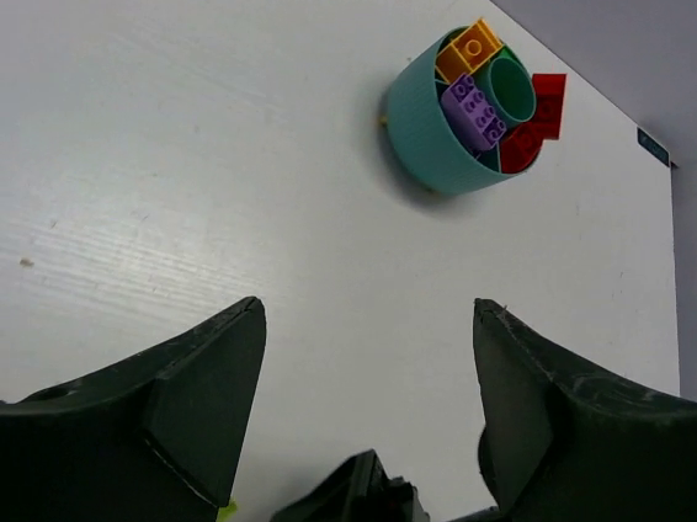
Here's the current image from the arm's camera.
**Question:** Set the gripper width for the purple brick: how wide is it, in m? A rough figure will do. Leave out the unit.
**Answer:** 0.04

**Question:** What is the true length of the purple brick, not its size in pixels, in m? A rough figure will do. Leave out the unit.
**Answer:** 0.06

**Question:** Distance of the purple brick at <474, 121> relative to the round teal bowl at <425, 144>, in m? A rough figure will do. Leave out the unit.
**Answer:** 0.05

